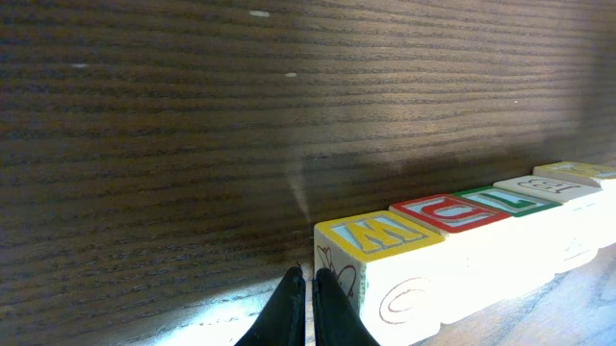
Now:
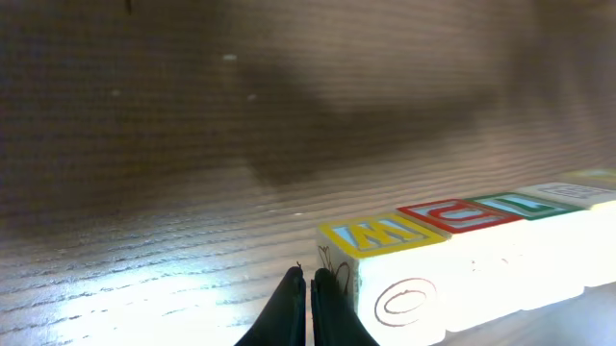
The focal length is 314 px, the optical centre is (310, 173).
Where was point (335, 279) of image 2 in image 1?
on the gripper
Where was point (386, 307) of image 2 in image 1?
moved
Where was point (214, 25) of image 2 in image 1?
out of view
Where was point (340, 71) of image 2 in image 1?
[412, 40]
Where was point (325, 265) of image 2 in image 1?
on the gripper
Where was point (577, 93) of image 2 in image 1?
out of view
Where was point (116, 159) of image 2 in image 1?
[86, 169]
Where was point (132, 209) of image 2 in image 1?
[113, 242]
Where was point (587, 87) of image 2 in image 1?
out of view
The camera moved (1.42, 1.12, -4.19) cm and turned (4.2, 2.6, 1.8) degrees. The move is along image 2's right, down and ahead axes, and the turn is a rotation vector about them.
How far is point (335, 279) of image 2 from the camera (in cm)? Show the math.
In image 1: it moves with the camera, so can't triangulate
Estimated depth ≈ 8.5 cm
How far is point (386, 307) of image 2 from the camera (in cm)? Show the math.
In image 1: it moved, so can't triangulate
Estimated depth ≈ 8.1 cm
